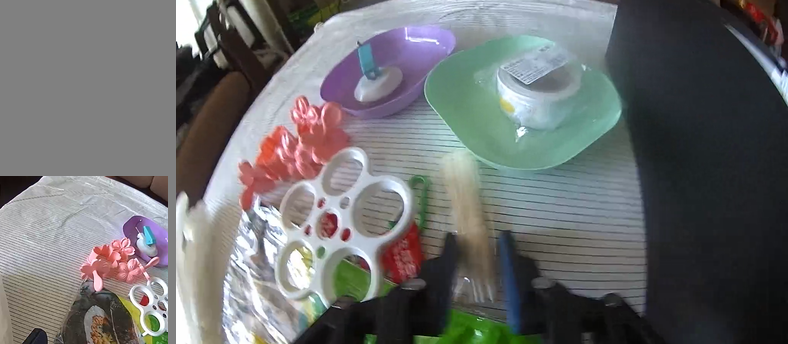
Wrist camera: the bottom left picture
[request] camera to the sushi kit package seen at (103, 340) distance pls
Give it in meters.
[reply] roughly 0.201 meters
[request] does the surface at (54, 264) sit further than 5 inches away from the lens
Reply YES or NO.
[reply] YES
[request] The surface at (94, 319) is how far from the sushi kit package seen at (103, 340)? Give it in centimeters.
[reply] roughly 3.1 centimeters
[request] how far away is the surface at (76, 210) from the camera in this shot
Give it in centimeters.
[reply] roughly 35.9 centimeters
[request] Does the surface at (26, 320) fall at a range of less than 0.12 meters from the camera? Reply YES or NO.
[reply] NO
